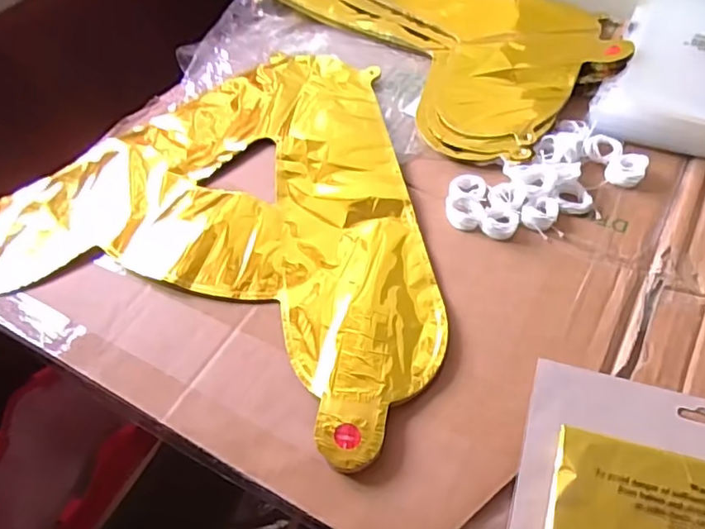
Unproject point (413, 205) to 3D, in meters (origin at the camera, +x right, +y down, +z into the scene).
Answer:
(0.049, -0.047, 0.465)

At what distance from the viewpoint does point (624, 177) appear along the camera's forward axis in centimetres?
46.1

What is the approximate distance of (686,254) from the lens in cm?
41.3

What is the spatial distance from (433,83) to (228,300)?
0.287m

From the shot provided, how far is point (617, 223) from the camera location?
1.445 ft

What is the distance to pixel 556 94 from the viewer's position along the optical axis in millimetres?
517

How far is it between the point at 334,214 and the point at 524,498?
0.817 feet

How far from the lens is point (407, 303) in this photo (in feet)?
1.344

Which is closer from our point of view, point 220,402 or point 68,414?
point 220,402

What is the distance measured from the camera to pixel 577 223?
1.451 feet

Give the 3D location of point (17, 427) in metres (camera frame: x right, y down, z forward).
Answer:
(-0.481, 0.235, 0.877)

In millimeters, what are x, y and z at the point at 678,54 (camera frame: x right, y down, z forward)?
(294, -190, 520)

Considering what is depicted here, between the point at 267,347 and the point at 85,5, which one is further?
the point at 85,5

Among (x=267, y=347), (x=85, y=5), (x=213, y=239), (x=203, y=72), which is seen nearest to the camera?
(x=267, y=347)

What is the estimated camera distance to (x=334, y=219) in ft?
1.528

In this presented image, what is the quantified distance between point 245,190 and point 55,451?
687mm

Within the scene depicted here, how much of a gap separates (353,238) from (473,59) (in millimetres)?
248

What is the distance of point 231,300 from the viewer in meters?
0.437

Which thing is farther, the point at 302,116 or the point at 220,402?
the point at 302,116

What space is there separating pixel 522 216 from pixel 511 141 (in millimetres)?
79

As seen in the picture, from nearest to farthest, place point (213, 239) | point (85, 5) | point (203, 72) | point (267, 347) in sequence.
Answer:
1. point (267, 347)
2. point (213, 239)
3. point (203, 72)
4. point (85, 5)

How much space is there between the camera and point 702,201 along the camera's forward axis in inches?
17.54

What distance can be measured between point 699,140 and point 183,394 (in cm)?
44.0
